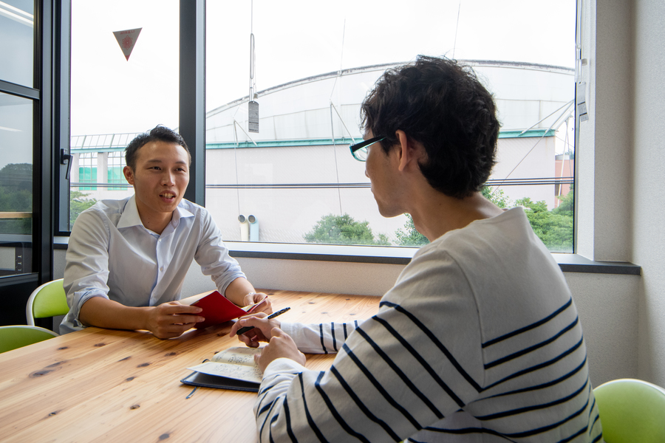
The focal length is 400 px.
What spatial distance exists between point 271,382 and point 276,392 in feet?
0.14

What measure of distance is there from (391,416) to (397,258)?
143 cm

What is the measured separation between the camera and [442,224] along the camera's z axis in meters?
0.77

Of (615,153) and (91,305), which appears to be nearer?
(91,305)

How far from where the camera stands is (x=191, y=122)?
2.50m

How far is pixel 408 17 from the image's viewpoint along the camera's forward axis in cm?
221

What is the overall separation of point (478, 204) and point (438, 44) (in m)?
1.71

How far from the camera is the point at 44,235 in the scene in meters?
2.57

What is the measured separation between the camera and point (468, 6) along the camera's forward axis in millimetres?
2123

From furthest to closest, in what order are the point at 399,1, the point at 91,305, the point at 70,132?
the point at 70,132, the point at 399,1, the point at 91,305

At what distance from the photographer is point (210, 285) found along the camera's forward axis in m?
2.30

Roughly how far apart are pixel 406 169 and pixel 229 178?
2008 mm

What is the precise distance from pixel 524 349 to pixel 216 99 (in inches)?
98.6

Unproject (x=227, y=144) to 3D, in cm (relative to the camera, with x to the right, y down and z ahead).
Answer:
(-69, -50, 261)

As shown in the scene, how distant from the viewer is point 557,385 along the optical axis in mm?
571

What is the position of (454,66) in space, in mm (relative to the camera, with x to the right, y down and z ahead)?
(237, -300, 773)

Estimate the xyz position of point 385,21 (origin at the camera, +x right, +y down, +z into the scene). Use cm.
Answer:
(30, -112, 224)

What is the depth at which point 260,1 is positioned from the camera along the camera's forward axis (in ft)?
8.23

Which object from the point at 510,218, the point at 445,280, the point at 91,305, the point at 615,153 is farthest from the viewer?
the point at 615,153

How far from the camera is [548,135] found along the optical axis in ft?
6.82

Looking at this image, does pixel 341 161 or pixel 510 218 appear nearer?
pixel 510 218

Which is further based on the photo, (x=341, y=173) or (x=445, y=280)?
(x=341, y=173)

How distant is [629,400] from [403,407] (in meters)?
0.66
